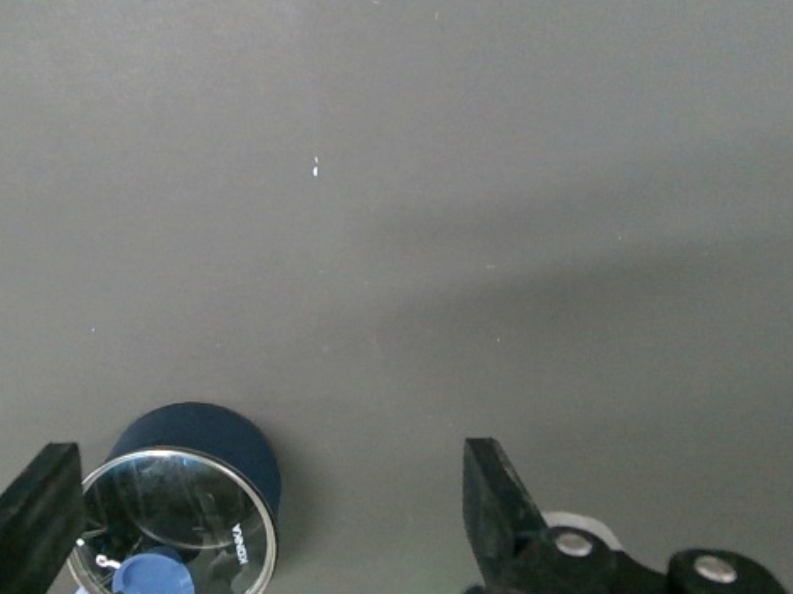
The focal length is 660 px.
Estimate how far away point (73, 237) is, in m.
0.557
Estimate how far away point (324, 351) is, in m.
0.571
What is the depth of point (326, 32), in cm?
50.7
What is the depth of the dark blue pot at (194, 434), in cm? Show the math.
Physical span ~ 13.3 cm
Edges: (133, 422), (277, 466)
Span in the image = sqrt((277 - 133)**2 + (466 - 422)**2) = 151 px
Distance from the camera = focal length * physical span / span in the image = 660 * 13.3 / 151 = 58.1 cm
